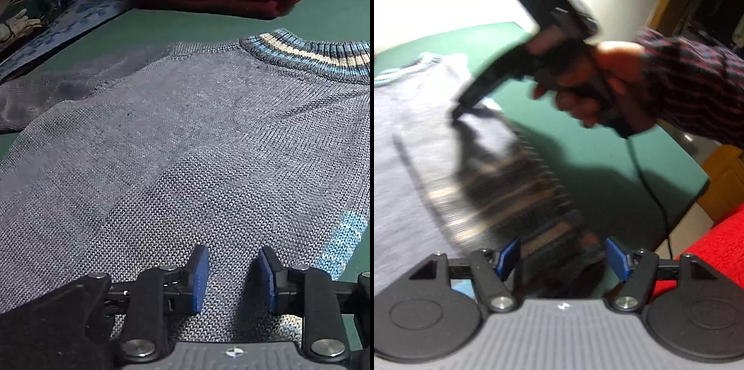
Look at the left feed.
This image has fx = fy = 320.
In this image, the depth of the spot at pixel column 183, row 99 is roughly 11.5 in.
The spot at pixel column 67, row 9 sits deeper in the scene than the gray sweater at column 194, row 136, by 19.1 in.
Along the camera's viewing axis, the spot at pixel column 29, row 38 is 25.7 in out.
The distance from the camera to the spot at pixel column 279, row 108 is 9.7 in.
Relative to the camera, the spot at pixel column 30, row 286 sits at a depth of 7.3 in.
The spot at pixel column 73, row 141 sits 11.1 in from the camera.
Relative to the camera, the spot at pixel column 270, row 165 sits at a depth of 7.8 in.
